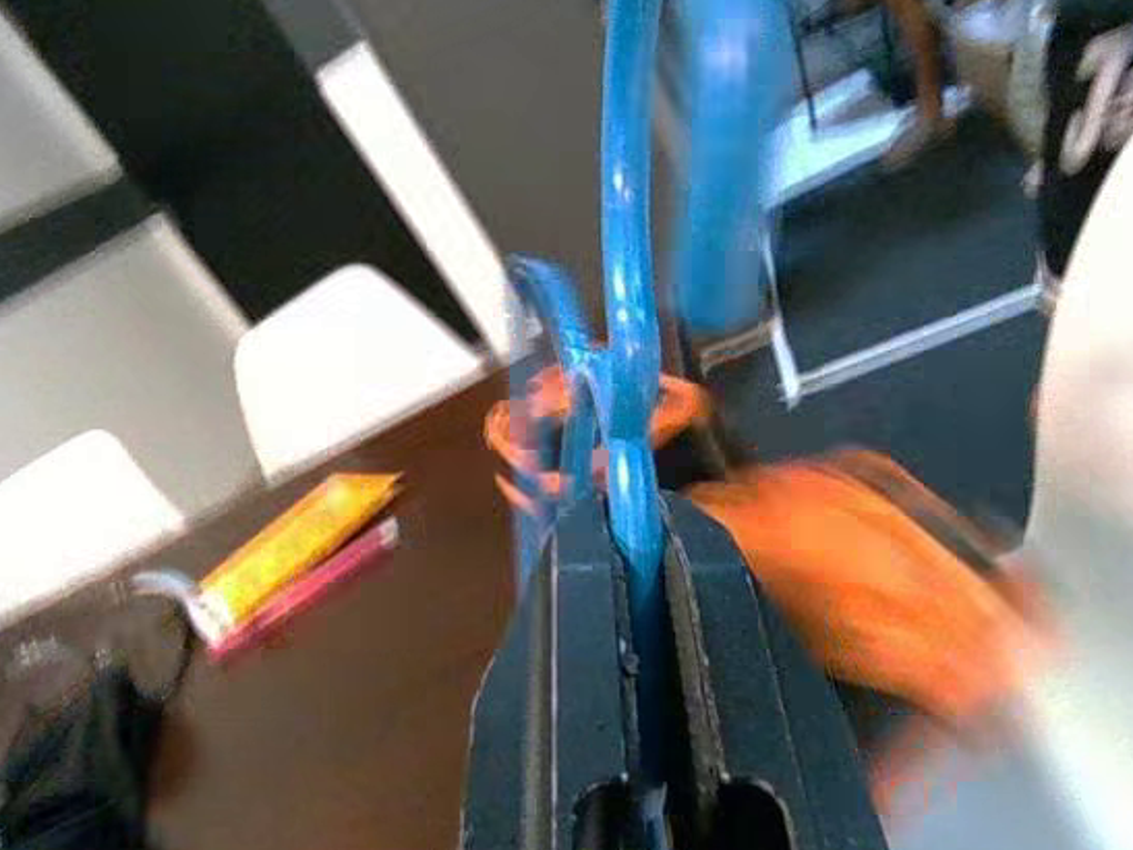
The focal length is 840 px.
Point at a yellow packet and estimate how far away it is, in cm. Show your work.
Position in the image: (340, 504)
Endpoints: (208, 611), (380, 475)
Size in the image = √((380 − 208)² + (611 − 475)²) = 219 px
Real size ≈ 14.2 cm
Distance = focal length × real size ÷ size in the image = 840 × 14.2 ÷ 219 = 54.5 cm
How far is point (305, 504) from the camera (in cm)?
62.6
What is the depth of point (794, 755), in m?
0.066
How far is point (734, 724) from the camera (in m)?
0.068
